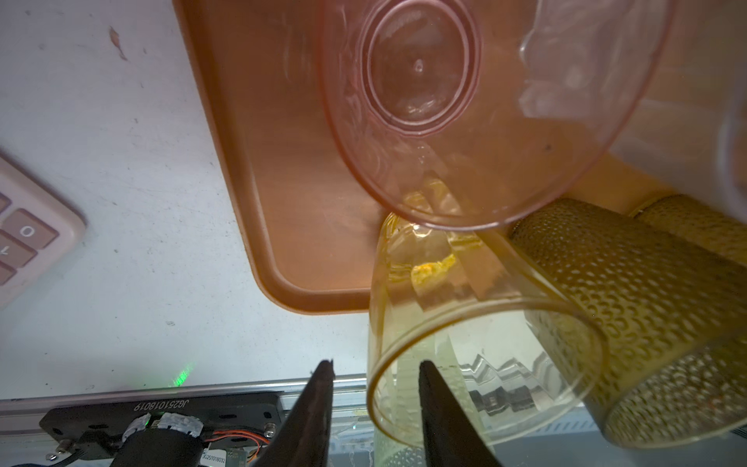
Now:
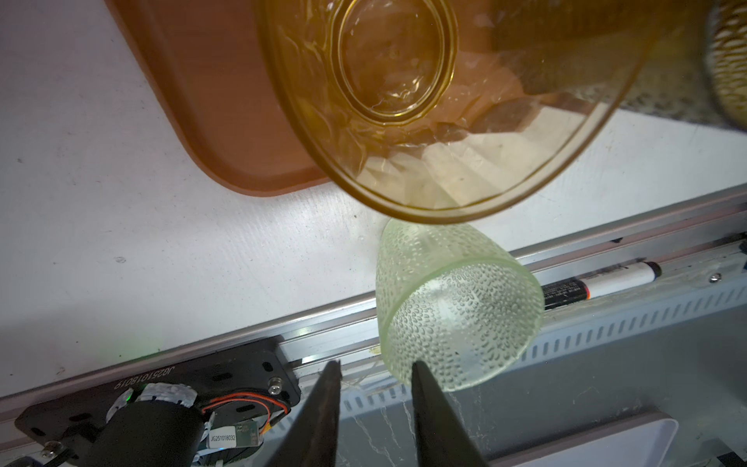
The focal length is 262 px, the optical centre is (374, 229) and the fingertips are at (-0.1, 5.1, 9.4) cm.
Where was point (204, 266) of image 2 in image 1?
[237, 337]
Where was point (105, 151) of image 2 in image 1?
[185, 255]
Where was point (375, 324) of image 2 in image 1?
[362, 394]
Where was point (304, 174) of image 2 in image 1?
[338, 300]
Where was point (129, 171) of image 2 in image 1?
[200, 270]
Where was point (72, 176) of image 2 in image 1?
[153, 266]
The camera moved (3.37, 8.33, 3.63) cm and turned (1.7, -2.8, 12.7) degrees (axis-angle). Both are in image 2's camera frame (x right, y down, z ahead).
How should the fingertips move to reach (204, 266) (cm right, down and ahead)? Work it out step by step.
In image 1: (237, 337)
Lens distortion: small
With the camera's turn undone = (237, 337) rotated by (-1.7, 2.8, -12.7) degrees = (278, 370)
Parallax in y = 370 − 266 = 104 px
Pixels from centre = 370 − 229 = 141 px
Depth = (focal length × move down − pixels from centre × move ahead) / parallax = (262 × 8.33 − 141 × 3.63) / 104 = (2182.46 − 511.83) / 104 = 1670.63 / 104 = 16.1 cm
Right of the camera ≈ -10.5 cm
Down from the camera ≈ 2.1 cm
Offset = (right, down, depth) − fingertips = (-10.5, 2.1, 16.1) − (-0.1, 5.1, 9.4) = (-10.4, -3.0, 6.7) cm
If I closed now, would that point be between the fingertips? no
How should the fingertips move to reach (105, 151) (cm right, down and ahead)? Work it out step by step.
In image 1: (185, 255)
Lens distortion: small
With the camera's turn undone = (185, 255) rotated by (-1.7, 2.8, -12.7) degrees = (214, 300)
Parallax in y = 300 − 151 = 149 px
Pixels from centre = 300 − 229 = 71 px
Depth = (focal length × move down − pixels from centre × move ahead) / parallax = (262 × 8.33 − 71 × 3.63) / 149 = (2182.46 − 257.73) / 149 = 1924.73 / 149 = 12.9 cm
Right of the camera ≈ -13.3 cm
Down from the camera ≈ -3.6 cm
Offset = (right, down, depth) − fingertips = (-13.3, -3.6, 12.9) − (-0.1, 5.1, 9.4) = (-13.2, -8.7, 3.5) cm
If I closed now, would that point be between the fingertips? no
